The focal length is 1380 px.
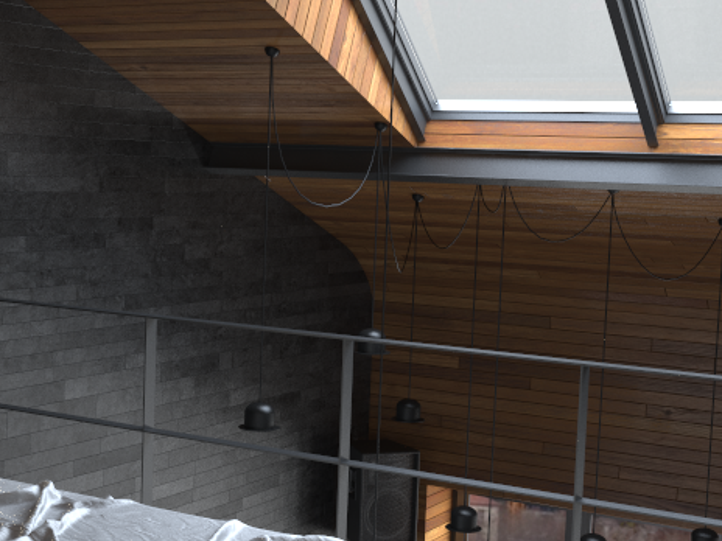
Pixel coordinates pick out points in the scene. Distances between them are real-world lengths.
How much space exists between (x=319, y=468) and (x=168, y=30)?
13.1 feet

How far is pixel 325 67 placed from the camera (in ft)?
22.4

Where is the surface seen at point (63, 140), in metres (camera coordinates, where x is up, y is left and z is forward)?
(0.68, 1.56, 7.14)

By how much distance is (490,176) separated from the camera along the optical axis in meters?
7.43

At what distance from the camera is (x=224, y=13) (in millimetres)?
6462

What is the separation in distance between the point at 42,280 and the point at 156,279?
980mm

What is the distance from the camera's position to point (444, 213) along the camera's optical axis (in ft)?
28.5

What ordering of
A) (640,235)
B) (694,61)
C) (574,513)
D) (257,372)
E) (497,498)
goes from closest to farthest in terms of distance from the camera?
1. (574,513)
2. (694,61)
3. (640,235)
4. (257,372)
5. (497,498)

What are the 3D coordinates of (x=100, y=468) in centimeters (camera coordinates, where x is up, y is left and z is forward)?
(-111, 145, 760)

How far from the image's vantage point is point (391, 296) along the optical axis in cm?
1021

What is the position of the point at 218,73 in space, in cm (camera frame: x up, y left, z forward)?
(103, 75, 721)

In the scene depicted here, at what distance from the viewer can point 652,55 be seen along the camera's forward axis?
267 inches

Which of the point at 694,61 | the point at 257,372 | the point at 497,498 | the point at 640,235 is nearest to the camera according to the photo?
the point at 694,61

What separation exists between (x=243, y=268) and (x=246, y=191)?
483mm

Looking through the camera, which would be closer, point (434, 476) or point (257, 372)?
point (434, 476)

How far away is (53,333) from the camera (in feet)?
23.5

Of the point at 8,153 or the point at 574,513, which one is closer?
the point at 574,513

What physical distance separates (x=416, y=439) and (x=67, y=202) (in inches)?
154

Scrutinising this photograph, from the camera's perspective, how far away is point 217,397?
8.56m

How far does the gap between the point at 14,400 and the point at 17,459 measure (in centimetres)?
31

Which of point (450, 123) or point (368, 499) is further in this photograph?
point (368, 499)

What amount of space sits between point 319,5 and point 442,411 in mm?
4215

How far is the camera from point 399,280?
33.1ft
